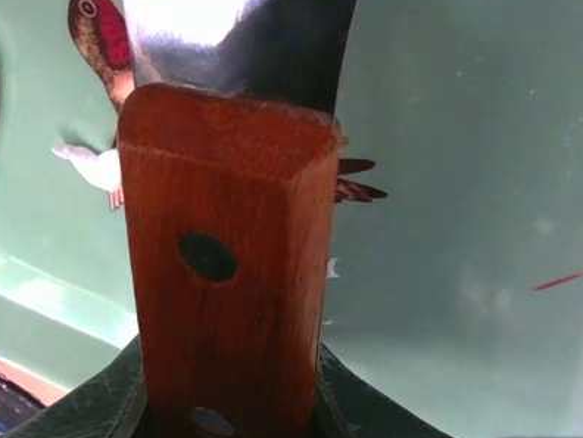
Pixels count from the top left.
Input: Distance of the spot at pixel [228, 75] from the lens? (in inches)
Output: 2.9 inches
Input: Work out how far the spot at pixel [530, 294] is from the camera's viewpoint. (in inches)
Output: 4.5 inches
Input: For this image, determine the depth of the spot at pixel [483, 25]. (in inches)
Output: 3.2 inches
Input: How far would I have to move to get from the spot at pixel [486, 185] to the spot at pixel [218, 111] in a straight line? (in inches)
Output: 1.9 inches
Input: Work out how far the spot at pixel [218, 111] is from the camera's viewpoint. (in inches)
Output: 2.7 inches
